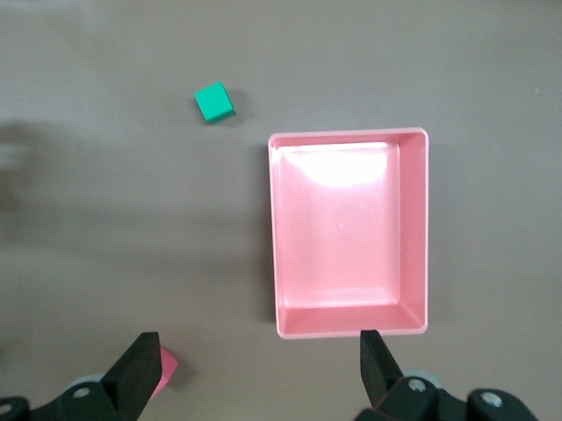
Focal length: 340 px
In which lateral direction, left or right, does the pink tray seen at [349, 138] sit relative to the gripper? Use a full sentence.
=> Compared with the jaws, the pink tray is off to the right.
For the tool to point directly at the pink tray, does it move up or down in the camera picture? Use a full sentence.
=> In the camera picture, the jaws need to travel toward the pink tray by going up.
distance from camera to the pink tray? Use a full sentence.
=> From where the picture was taken, the pink tray is about 21.7 inches away.
